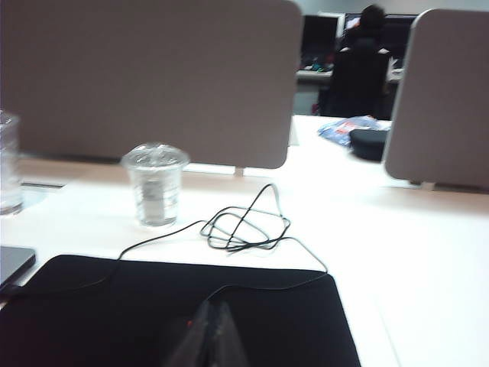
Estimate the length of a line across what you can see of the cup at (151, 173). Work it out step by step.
True size ≈ 12.7 cm
Edges: (141, 222), (159, 142)
Apparent size = √((159 − 141)² + (222 − 142)²) = 82 px
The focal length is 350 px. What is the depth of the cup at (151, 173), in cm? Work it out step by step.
Depth = focal length × true size / apparent size = 350 × 12.7 / 82 = 54.2 cm
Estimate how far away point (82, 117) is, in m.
0.728
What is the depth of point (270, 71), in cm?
65.5
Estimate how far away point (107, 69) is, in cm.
68.2
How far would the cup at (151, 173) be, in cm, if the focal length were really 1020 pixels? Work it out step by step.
Depth = focal length × true size / apparent size = 1020 × 12.7 / 82 = 158.0 cm
